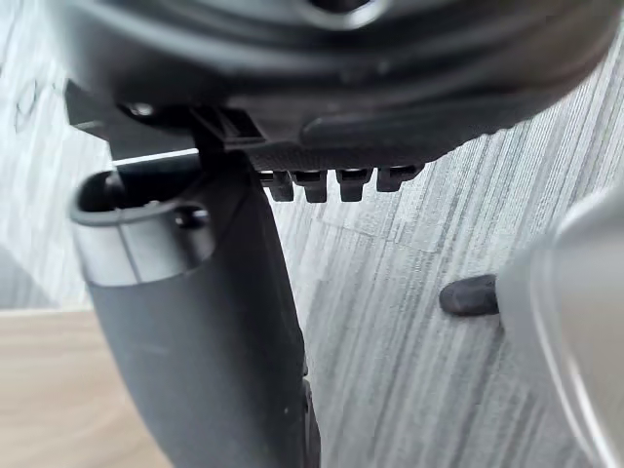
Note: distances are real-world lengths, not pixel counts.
Going straight from point 402,60 to point 167,444 covers 9.1 cm.
Between point 401,432 and point 167,444, the one that lies farther from the camera is point 401,432.
The depth at point 213,422 is 6.2 cm.
The segment joining point 213,422 and point 401,432 has a length of 64.6 cm.
Of point 402,60 and point 353,355, the lower depth value goes to point 402,60.
Of point 465,316 and point 325,381, the camera is farther from point 325,381.
The actual distance between point 325,381 and point 353,355 is close to 9.7 cm.
